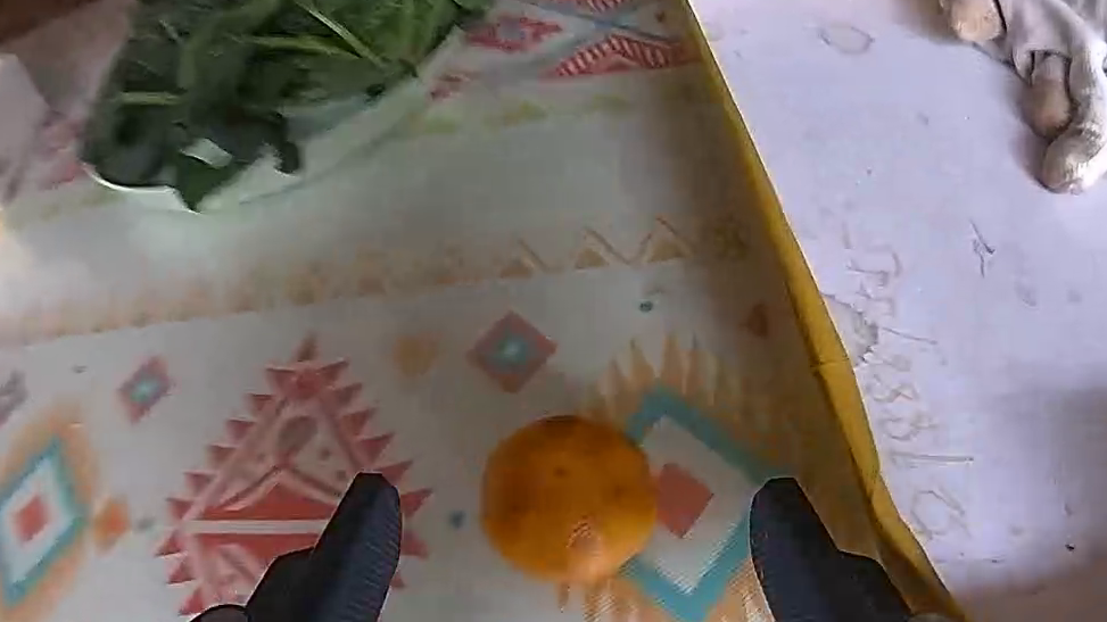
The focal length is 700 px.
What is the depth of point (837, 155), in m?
0.206
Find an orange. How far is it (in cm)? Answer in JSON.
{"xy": [569, 500], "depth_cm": 12.0}
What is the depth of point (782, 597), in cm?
9.4
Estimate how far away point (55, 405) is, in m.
0.180
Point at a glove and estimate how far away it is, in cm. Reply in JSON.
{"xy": [1084, 68], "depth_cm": 18.6}
